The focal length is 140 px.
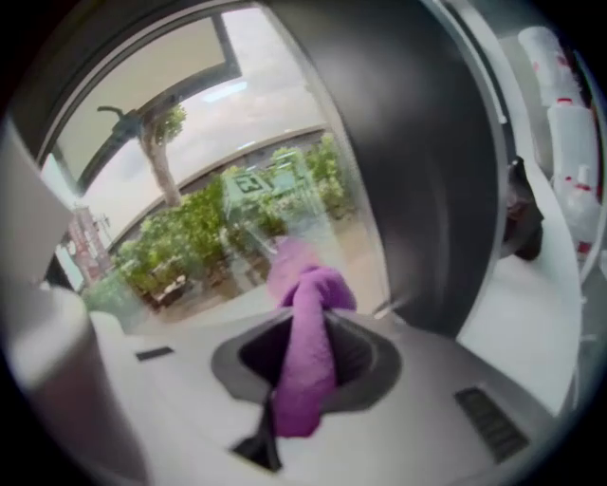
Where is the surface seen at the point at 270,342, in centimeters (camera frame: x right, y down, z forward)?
(-2.1, 5.9, 7.2)

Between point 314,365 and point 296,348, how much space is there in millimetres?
16

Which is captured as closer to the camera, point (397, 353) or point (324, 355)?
point (397, 353)

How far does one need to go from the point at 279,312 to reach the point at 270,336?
0.02m

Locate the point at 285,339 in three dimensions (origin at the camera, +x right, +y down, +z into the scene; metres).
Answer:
(-0.014, 0.068, 0.086)

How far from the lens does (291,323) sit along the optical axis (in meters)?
0.09

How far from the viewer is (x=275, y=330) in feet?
0.25

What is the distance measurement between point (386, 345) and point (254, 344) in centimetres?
6.4

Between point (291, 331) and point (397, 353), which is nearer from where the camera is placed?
point (397, 353)

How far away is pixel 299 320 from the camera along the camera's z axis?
94mm

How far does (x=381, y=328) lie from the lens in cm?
6.7

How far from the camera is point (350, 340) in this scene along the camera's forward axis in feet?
0.23

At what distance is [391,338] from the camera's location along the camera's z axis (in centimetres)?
5.7

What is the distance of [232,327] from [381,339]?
78mm

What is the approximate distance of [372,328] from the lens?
0.226 feet

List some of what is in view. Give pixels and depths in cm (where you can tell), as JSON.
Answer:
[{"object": "cloth", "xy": [306, 341], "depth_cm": 8.3}, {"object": "glass", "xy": [219, 219]}]

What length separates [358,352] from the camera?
0.06m
